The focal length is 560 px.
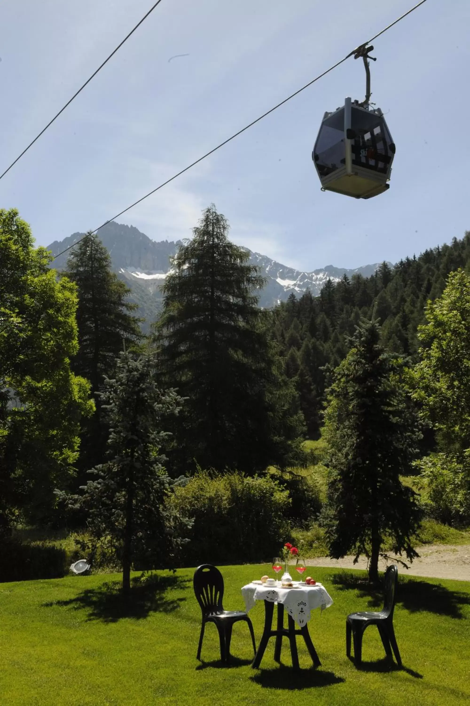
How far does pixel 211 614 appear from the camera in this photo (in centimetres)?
820

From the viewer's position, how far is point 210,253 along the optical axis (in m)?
28.9

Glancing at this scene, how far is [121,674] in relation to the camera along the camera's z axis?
7609 mm

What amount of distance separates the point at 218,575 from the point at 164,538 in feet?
14.8

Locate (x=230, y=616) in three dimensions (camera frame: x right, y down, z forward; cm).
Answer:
(-6, 372, 796)

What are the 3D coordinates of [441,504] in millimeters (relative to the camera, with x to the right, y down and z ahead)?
(8035, 5895, 21891)

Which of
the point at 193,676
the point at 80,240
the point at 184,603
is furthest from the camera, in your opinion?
the point at 80,240

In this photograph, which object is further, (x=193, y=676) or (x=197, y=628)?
(x=197, y=628)

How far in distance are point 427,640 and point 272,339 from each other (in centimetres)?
2197

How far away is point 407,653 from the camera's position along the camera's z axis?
8578 millimetres

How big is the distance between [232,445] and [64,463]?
822 centimetres

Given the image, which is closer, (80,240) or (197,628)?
(197,628)

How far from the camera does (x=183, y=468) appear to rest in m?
25.8

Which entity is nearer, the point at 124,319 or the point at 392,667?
the point at 392,667

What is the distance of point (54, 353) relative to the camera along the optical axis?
2086cm

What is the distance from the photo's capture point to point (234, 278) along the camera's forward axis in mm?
29078

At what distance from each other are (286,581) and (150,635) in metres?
3.16

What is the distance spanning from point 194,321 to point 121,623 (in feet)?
64.9

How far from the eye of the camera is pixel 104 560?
18453mm

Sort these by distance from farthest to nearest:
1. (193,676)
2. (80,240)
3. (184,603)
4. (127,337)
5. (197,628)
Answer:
(127,337), (80,240), (184,603), (197,628), (193,676)

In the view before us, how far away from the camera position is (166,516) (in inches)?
522

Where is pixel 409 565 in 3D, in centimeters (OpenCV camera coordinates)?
(579, 702, 1862)

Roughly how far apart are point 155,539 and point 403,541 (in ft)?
18.9
